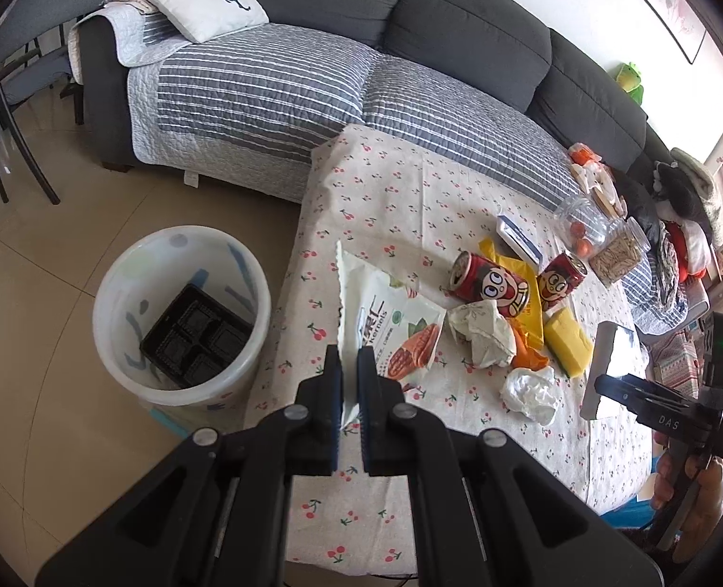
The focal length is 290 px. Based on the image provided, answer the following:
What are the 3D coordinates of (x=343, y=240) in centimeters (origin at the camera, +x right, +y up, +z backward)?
(-2.0, 5.8, -31.7)

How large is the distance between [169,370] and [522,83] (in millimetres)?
1235

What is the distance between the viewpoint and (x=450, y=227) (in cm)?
38.1

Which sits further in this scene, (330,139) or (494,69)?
(494,69)

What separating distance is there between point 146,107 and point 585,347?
0.933 metres

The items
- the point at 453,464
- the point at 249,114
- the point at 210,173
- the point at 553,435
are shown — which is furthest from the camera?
the point at 210,173

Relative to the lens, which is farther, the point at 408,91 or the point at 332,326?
the point at 408,91

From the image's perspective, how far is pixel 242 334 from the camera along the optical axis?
0.347 meters

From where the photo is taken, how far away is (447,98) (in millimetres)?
560

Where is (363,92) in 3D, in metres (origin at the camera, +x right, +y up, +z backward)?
(0.009, 0.408, -0.495)

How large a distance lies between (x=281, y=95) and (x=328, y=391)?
535 mm

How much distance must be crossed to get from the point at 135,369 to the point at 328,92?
0.521m

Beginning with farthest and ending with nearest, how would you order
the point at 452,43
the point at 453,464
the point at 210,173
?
the point at 452,43 → the point at 210,173 → the point at 453,464

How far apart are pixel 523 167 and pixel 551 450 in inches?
20.87

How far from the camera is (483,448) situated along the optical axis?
0.063 metres

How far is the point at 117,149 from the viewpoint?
52.5cm

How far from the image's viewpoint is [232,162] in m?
0.553

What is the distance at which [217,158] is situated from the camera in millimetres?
547

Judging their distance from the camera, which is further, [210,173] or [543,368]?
[210,173]

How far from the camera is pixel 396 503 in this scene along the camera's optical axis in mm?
191

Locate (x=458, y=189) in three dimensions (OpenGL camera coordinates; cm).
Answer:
(16.0, 16.8, -44.0)

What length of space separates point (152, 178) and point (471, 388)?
91.7 centimetres

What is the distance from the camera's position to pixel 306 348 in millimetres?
245
